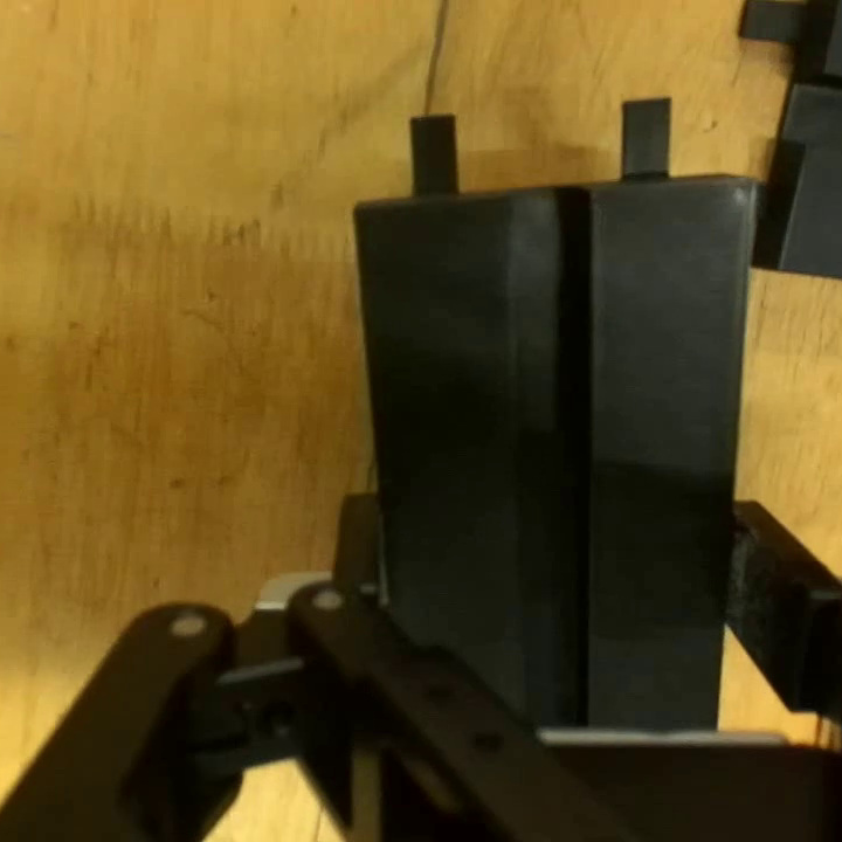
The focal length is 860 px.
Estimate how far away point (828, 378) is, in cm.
19.7
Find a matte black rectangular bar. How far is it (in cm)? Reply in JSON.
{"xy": [675, 226], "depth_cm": 13.8}
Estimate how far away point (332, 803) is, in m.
0.114
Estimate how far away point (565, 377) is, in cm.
15.1
